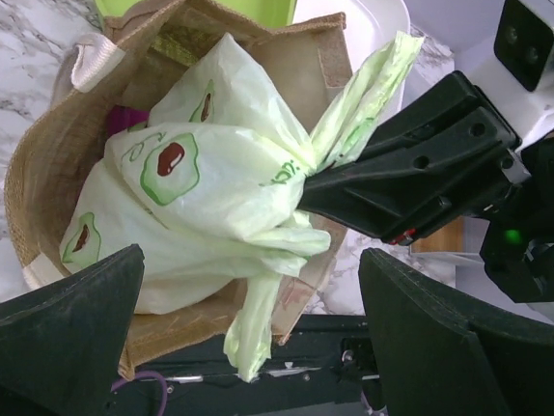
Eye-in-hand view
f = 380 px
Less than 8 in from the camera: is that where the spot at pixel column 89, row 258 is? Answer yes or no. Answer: no
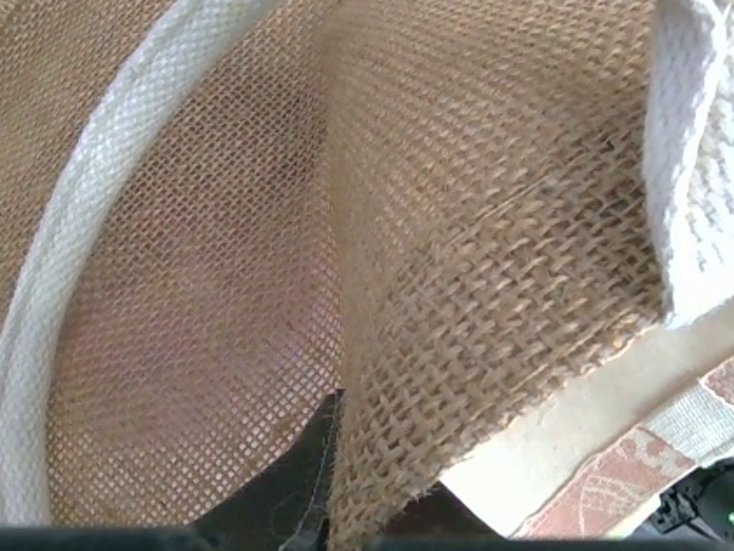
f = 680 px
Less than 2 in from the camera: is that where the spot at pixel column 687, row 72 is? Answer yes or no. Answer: no
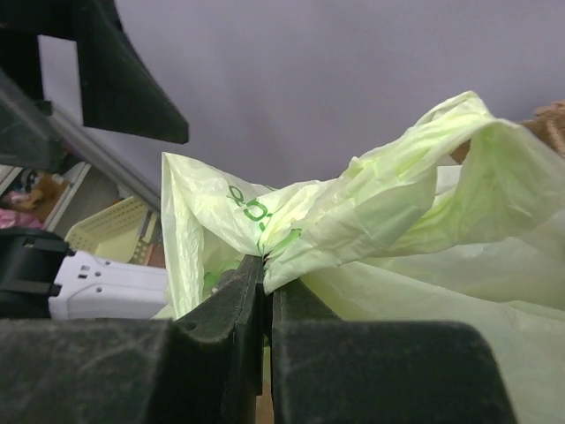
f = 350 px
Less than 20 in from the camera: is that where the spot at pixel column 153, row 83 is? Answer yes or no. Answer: yes
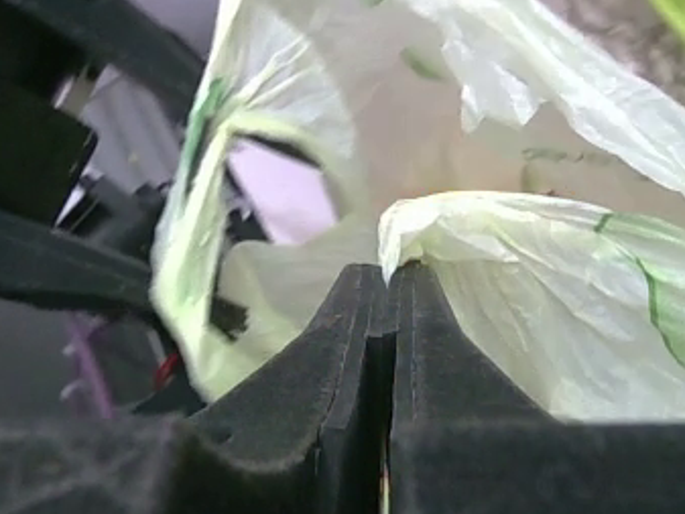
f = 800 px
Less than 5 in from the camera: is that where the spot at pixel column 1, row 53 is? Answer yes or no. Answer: no
